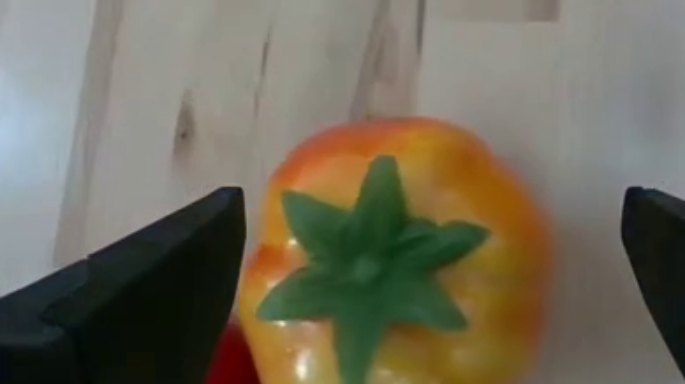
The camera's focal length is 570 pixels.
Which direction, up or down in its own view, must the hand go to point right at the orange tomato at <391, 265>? down
